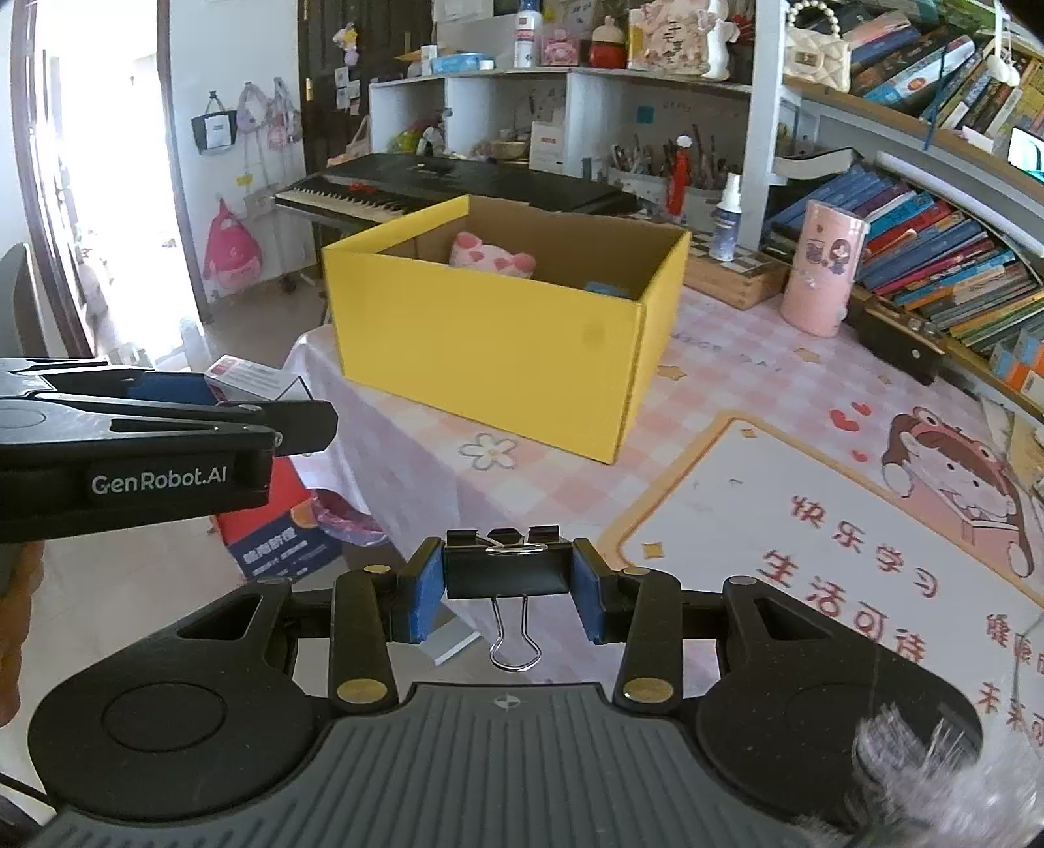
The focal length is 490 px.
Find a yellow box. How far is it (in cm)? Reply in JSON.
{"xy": [549, 360], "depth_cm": 29.4}
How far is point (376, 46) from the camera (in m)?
1.384
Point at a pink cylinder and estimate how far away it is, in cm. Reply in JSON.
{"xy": [828, 254], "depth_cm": 44.9}
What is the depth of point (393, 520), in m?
0.455
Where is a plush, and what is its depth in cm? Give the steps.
Location: (469, 254)
Endpoints: (452, 248), (535, 260)
Apparent size = sqrt((535 - 452)^2 + (260 - 248)^2) = 84 px
Physical size: about 8.2 cm
Depth = focal length * physical size / apparent size = 490 * 8.2 / 84 = 47.8 cm
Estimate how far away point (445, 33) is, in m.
1.143
